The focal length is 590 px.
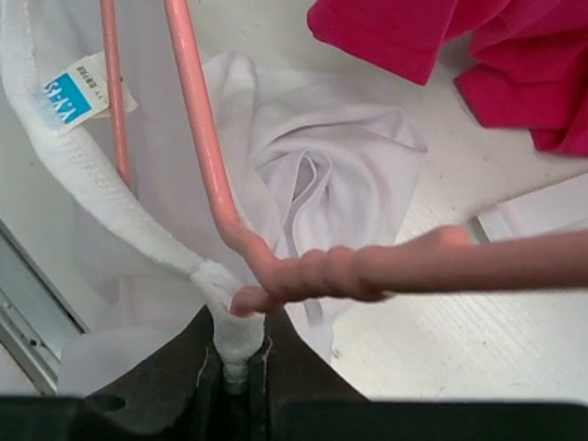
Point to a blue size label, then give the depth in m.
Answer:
[74,93], 0.181 m

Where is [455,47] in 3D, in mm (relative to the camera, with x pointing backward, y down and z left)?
(-448, -131, -122)

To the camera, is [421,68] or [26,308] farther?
[26,308]

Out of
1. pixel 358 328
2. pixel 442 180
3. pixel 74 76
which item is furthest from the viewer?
pixel 442 180

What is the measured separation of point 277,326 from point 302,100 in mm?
313

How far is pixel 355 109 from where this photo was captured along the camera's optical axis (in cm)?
40.0

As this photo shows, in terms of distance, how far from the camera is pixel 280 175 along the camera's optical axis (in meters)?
0.38

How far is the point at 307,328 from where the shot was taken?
0.36 meters

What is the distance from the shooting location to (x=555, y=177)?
43.2 cm

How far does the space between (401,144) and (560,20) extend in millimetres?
123

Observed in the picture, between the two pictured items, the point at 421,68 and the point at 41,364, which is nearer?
the point at 421,68

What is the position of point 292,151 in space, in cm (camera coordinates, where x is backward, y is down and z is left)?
(-38.3, -4.5, 0.1)

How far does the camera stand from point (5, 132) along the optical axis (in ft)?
1.23

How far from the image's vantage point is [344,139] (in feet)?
1.28

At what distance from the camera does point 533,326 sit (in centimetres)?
39.8

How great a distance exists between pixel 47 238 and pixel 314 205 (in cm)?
17.0

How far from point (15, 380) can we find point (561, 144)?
38.8 centimetres

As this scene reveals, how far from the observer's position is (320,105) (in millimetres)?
406
